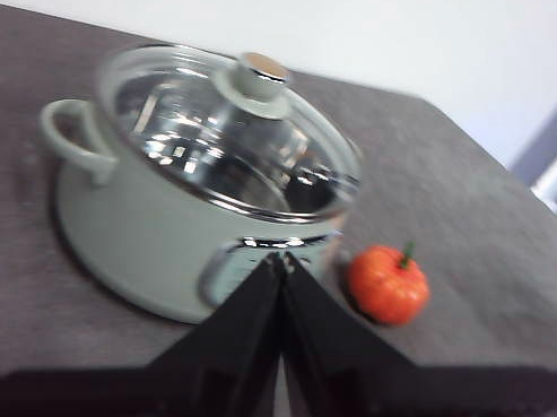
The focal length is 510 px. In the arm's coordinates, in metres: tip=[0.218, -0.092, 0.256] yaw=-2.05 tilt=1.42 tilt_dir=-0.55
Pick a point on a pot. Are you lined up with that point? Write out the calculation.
Pot: at (181, 200)
Going straight down, the gripper lands: below the picture
Gap right in the picture ~ -0.019 m
Gap up in the picture ~ 0.186 m
Picture right, in the arm's axes = (cos(yaw), sin(yaw)) = (cos(-2.05), sin(-2.05)) = (-0.461, -0.887)
Picture up, in the arm's axes = (-sin(yaw), cos(yaw)) = (0.887, -0.461)
Move = gap right * picture right + gap up * picture up = -0.019 * (-0.461, -0.887) + 0.186 * (0.887, -0.461) = (0.174, -0.069) m
Target = tip + move = (0.218, -0.092) + (0.174, -0.069) = (0.392, -0.161) m
Length of the move = sqrt(0.174**2 + (-0.069)**2) = 0.187 m
Lined up (within 0.02 m)? 0.187 >= 0.02, so no
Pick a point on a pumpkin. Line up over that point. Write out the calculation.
Pumpkin: at (388, 281)
Going straight down, the gripper lands: below the picture
Gap right in the picture ~ 0.209 m
Gap up in the picture ~ 0.288 m
Picture right, in the arm's axes = (cos(yaw), sin(yaw)) = (cos(-2.05), sin(-2.05)) = (-0.461, -0.887)
Picture up, in the arm's axes = (-sin(yaw), cos(yaw)) = (0.887, -0.461)
Move = gap right * picture right + gap up * picture up = 0.209 * (-0.461, -0.887) + 0.288 * (0.887, -0.461) = (0.159, -0.318) m
Target = tip + move = (0.218, -0.092) + (0.159, -0.318) = (0.377, -0.410) m
Length of the move = sqrt(0.159**2 + (-0.318)**2) = 0.356 m
Lined up before moving (within 0.02 m)? 0.356 >= 0.02, so no
